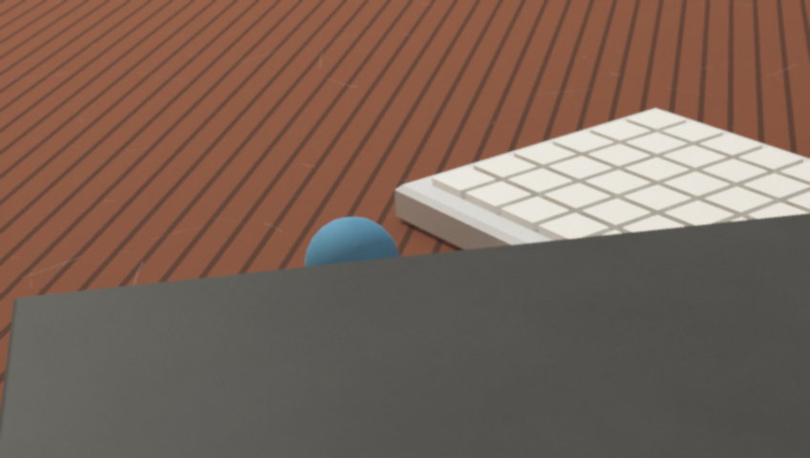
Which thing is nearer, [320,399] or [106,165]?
[320,399]

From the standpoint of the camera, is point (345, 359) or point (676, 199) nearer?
point (345, 359)

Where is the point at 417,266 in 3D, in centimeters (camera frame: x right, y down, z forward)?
(0.3, 0.7, 29.8)

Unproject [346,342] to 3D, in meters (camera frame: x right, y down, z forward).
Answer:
(-0.010, 0.020, 0.269)

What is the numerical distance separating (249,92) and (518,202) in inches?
8.33

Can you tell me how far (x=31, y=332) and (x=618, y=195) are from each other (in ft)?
0.91

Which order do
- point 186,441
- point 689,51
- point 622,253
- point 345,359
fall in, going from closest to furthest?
point 186,441 → point 345,359 → point 622,253 → point 689,51

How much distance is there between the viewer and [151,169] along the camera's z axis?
1.961 feet

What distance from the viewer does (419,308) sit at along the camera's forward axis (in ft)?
0.92

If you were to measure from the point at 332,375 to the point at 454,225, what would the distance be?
25.7 centimetres

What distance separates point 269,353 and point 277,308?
0.02m

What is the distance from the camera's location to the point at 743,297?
0.28 metres

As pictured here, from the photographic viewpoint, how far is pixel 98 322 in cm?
28.0

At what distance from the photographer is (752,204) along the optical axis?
50.0 centimetres

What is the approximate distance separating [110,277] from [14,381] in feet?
0.81

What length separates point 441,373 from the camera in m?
0.26

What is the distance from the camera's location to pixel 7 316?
1.574ft

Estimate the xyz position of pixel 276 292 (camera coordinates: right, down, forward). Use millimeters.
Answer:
(-25, 12, 289)

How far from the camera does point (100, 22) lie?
31.73 inches

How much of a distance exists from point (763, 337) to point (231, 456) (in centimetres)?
9.7

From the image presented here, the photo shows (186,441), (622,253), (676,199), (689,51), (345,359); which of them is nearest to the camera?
(186,441)

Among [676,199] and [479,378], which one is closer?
[479,378]

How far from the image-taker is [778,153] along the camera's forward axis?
0.54 meters
